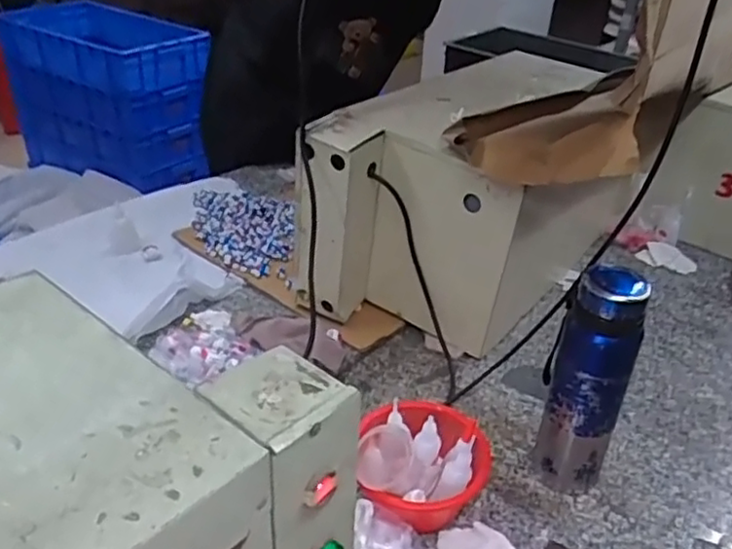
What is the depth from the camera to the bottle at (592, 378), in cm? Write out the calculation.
Opposite edges: (619, 266), (562, 490)
Actual size across the line of sight ≈ 25.4 cm
Size in pixels = √((619 - 562)² + (490 - 266)²) = 231 px
Focal length ≈ 680 px
Depth = focal length × actual size / size in pixels = 680 × 25.4 / 231 = 74.8 cm
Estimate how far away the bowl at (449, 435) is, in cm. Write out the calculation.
Opposite edges: (360, 484), (487, 484)
Actual size across the line of sight ≈ 13.8 cm
Size in pixels = 487 - 360 = 127 px
Depth = focal length × actual size / size in pixels = 680 × 13.8 / 127 = 73.9 cm
